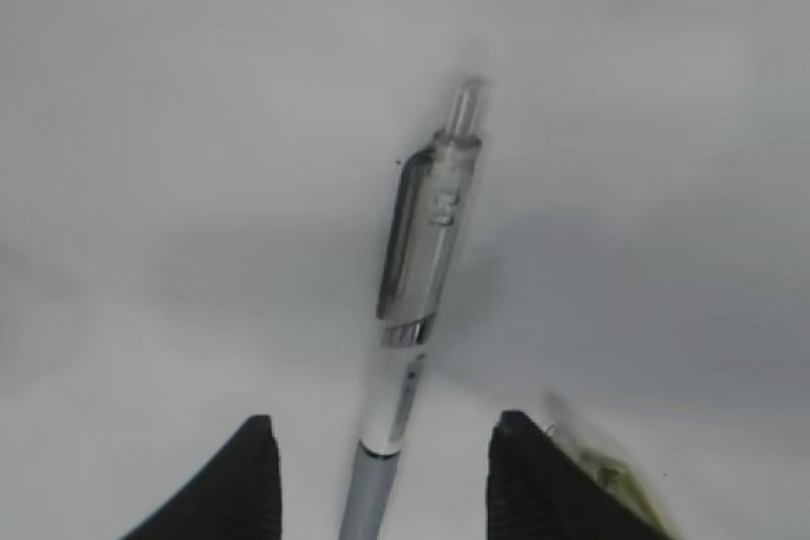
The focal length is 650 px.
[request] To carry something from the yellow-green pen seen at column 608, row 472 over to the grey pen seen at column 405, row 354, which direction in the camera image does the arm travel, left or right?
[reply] left
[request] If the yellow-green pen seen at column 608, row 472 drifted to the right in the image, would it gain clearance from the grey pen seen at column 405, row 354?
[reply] yes
